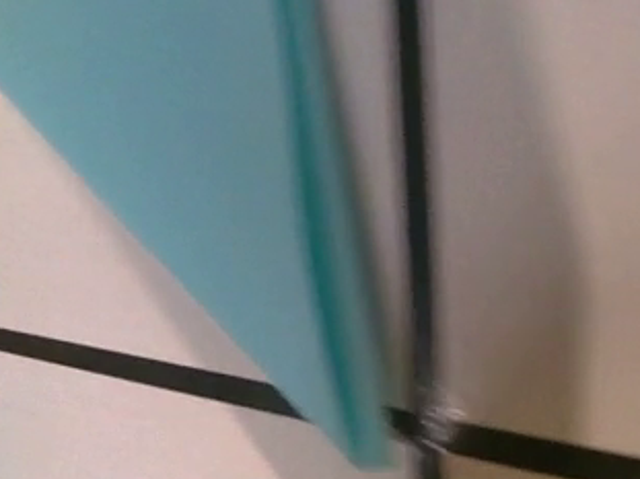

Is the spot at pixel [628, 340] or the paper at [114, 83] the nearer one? the spot at pixel [628, 340]
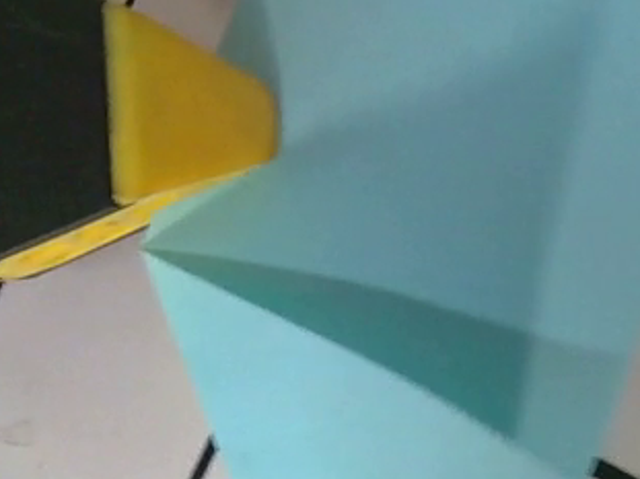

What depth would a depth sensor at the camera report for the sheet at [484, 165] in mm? 173 mm
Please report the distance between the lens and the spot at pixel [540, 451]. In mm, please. 150 mm
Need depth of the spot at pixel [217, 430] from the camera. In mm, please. 192 mm
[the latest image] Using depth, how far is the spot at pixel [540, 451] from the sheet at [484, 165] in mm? 61 mm
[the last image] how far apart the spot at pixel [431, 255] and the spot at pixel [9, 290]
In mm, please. 139 mm
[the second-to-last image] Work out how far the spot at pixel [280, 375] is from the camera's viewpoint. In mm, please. 93 mm
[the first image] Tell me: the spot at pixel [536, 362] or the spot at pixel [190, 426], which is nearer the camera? the spot at pixel [536, 362]
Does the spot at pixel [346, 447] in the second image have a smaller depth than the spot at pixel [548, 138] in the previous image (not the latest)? no
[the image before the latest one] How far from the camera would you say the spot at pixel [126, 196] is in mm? 102 mm
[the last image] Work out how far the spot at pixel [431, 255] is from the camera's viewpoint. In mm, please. 174 mm
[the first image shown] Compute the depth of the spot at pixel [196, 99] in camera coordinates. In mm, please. 92 mm
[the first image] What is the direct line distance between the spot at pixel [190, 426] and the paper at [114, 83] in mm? 43 mm
